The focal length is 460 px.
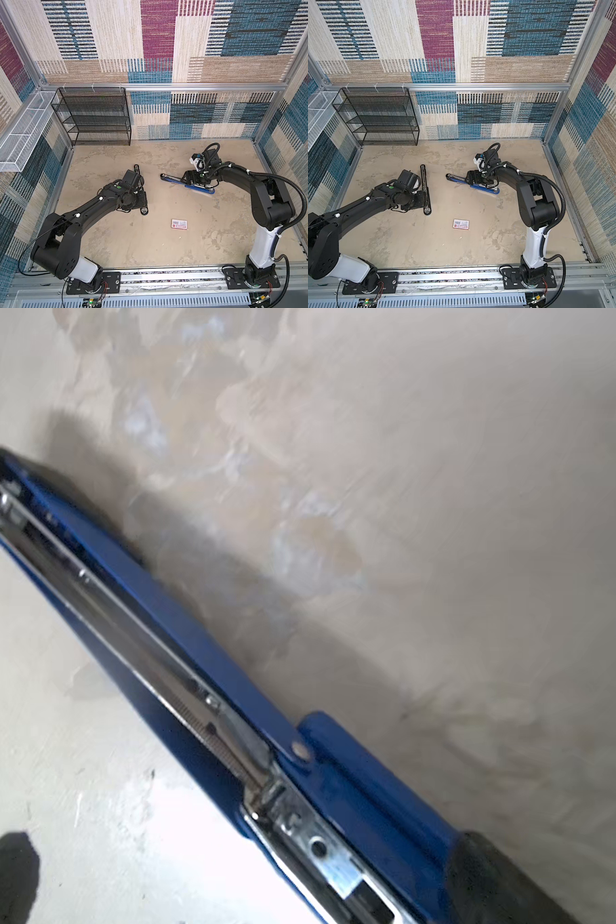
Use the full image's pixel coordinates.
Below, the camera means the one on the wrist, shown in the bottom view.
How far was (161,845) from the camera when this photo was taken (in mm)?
153

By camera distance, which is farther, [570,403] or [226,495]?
[226,495]

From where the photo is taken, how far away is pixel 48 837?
168 mm

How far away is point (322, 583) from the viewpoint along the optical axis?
5.33 inches

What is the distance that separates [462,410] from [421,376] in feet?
0.046

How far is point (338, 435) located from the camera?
133 millimetres

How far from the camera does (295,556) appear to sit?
0.451 feet

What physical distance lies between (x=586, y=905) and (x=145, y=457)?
0.559ft

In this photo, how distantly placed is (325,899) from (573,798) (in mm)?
63

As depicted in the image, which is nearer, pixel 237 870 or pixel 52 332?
pixel 237 870

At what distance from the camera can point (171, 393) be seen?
14.9 centimetres

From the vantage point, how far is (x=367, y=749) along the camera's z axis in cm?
13.2

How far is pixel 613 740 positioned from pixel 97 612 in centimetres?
13.5

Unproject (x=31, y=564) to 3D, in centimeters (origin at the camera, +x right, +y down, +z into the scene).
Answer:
(-8.9, -1.5, 13.4)

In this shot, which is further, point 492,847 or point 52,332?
point 52,332

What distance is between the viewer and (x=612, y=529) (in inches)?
4.56

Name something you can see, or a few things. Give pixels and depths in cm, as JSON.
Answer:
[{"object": "blue stapler", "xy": [159, 640], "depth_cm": 12.6}]

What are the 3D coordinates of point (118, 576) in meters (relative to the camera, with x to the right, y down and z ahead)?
(-0.057, -0.011, 0.130)
